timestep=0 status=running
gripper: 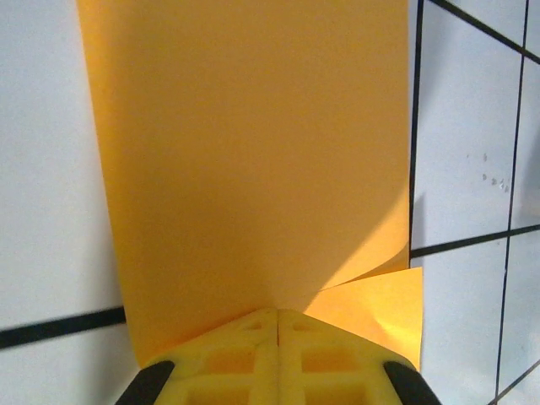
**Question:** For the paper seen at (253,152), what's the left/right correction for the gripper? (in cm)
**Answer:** left 0.5 cm

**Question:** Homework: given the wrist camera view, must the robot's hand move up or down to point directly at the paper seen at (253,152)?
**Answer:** up

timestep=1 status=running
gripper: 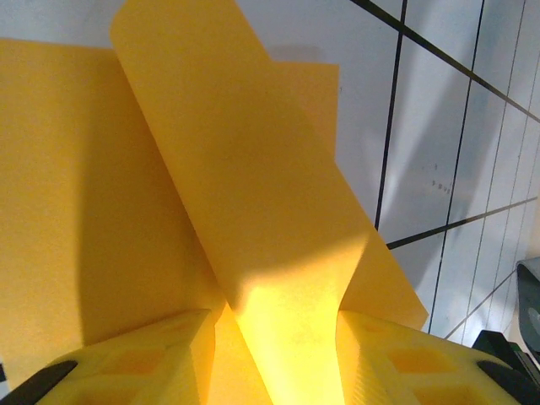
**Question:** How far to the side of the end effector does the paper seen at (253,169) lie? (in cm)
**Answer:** left 0.5 cm

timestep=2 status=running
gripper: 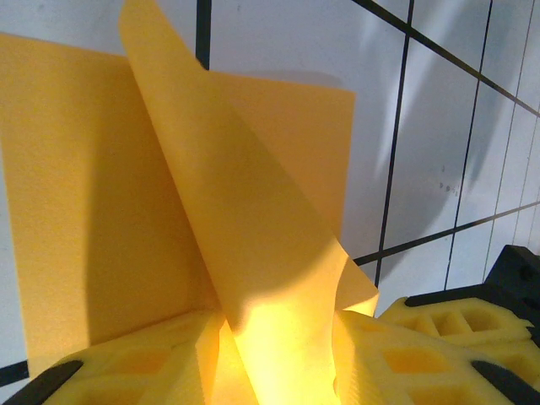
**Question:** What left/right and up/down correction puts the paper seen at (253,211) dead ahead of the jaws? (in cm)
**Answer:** left 0.5 cm / up 3.6 cm

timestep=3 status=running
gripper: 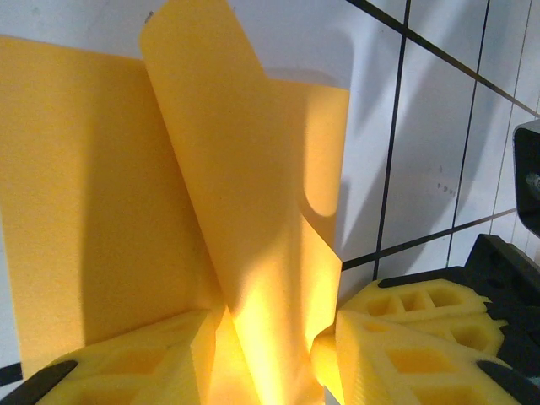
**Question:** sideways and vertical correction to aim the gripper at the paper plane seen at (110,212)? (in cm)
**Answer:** left 3.6 cm / up 3.9 cm

